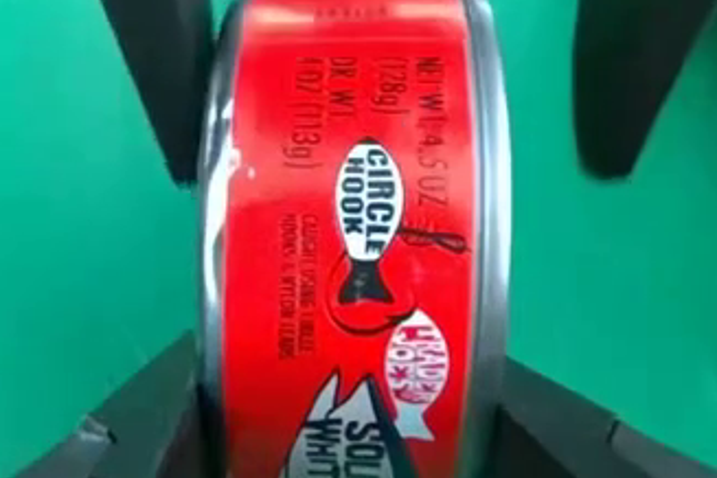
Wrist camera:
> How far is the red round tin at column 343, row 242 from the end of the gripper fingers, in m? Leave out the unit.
0.036
